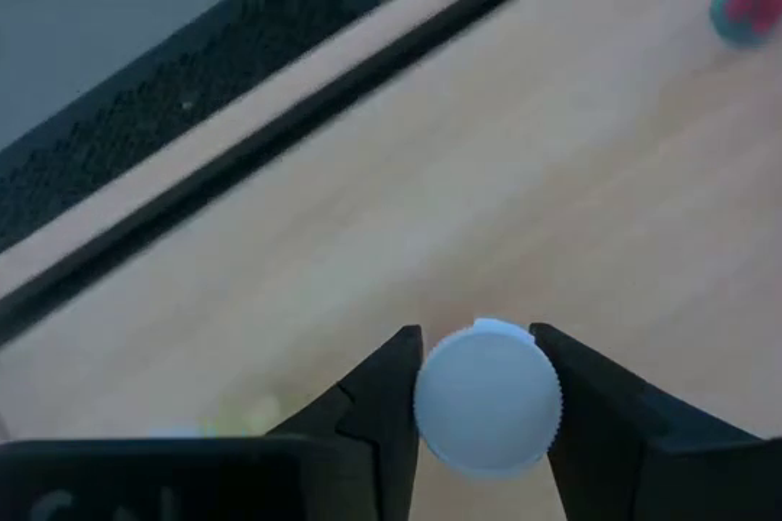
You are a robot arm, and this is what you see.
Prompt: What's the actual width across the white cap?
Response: 1.0 inches

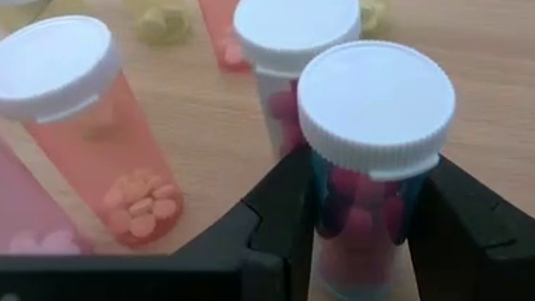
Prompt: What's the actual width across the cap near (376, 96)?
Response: 1.1 inches

